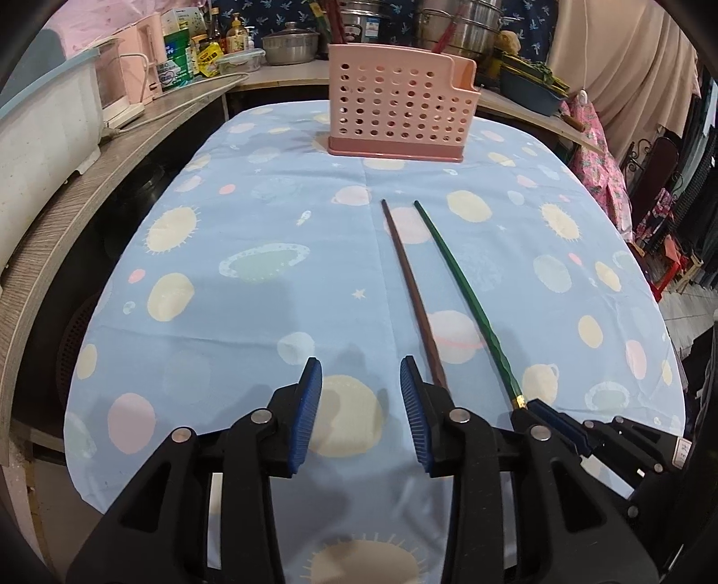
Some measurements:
Q: Now determine: the point at x=581, y=174 or the point at x=363, y=251, which is farther from the camera?
A: The point at x=581, y=174.
Q: please estimate depth for the point at x=196, y=237
(Unit: cm)
A: About 22.6 cm.
Q: how far is the point at x=306, y=273 from the point at x=334, y=200 in real life
(Unit: cm)
A: About 9.3 cm.
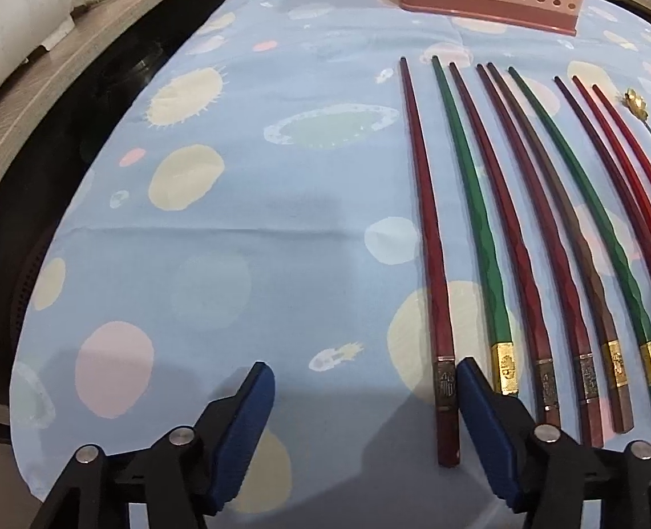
Q: Now determine: the point at x=112, y=98 or the point at x=559, y=138, which is farther from the camera?
A: The point at x=112, y=98.
Q: please estimate depth for the point at x=525, y=192
(Unit: cm)
A: About 15.0 cm.
Q: how far is the point at x=112, y=98 from the point at x=525, y=192 in real life
(Unit: cm)
A: About 54.6 cm.
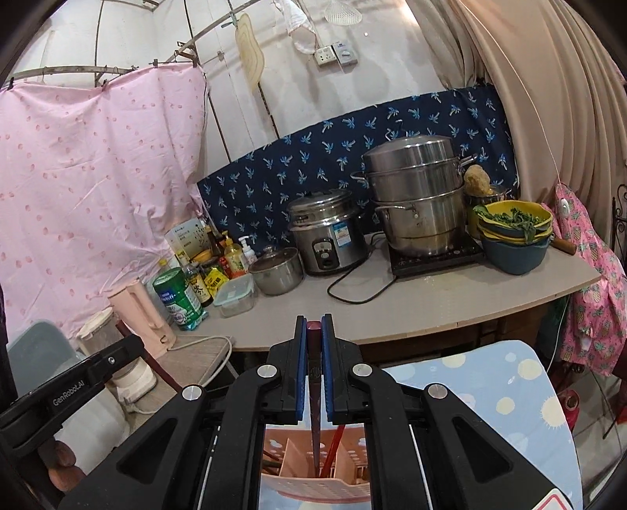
Q: Now determine: the point at x=491, y=414 or the point at x=283, y=396, which is farther from the camera?
A: The point at x=491, y=414.
Q: please estimate depth for the point at x=423, y=431
(Unit: cm)
A: About 5.5 cm.
Q: how far is the point at x=215, y=173 from the point at x=491, y=414 in real life
(Unit: cm)
A: About 128.3 cm.
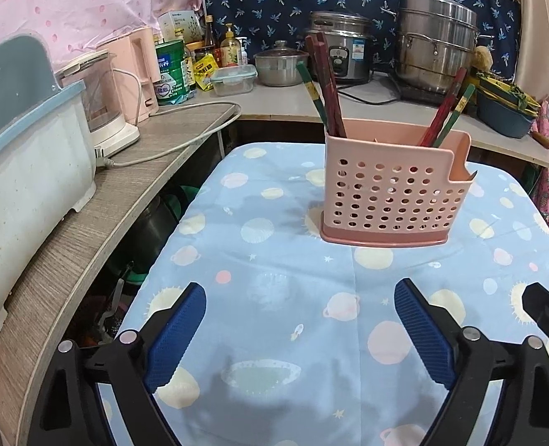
Q: Now determine: the point at x=340, y=40 or the point at x=165, y=40, which is farther from the camera?
A: The point at x=165, y=40.
Q: please estimate depth for the point at x=368, y=367
(Unit: cm)
A: About 20.7 cm.
Q: how far is the point at x=368, y=367 from the point at x=309, y=180 in real life
(Unit: cm)
A: About 30.9 cm.
